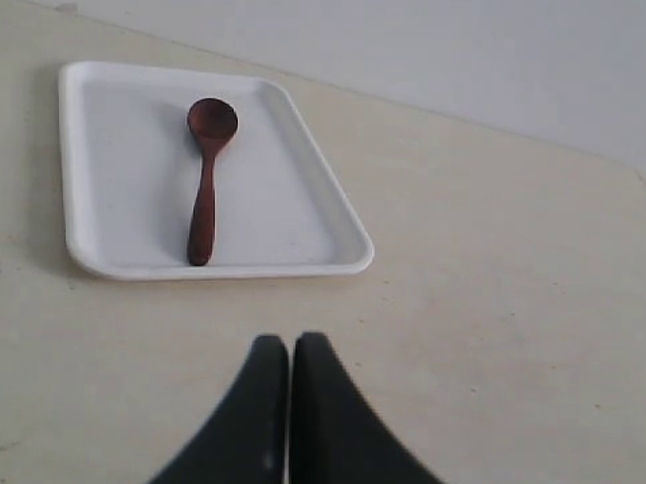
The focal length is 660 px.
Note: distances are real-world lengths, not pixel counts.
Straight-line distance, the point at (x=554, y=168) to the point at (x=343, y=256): 31.4 centimetres.
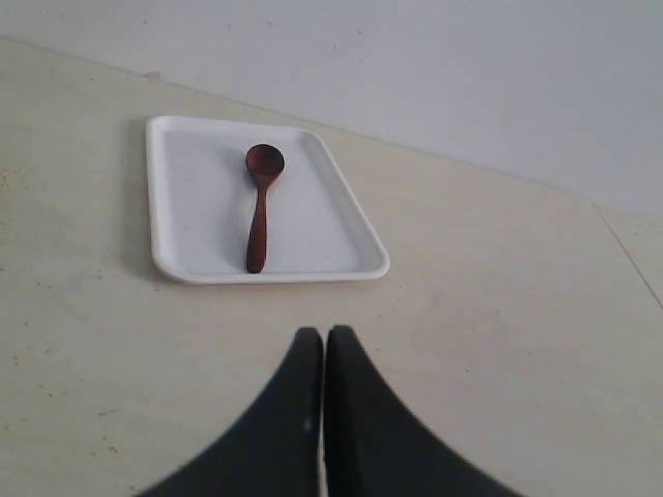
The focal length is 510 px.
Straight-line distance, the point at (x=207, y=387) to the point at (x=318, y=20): 44.2 centimetres.
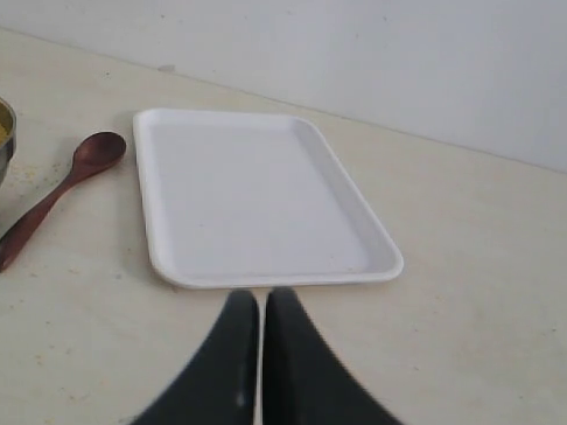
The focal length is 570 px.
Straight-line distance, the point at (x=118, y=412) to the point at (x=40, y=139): 29.3 centimetres.
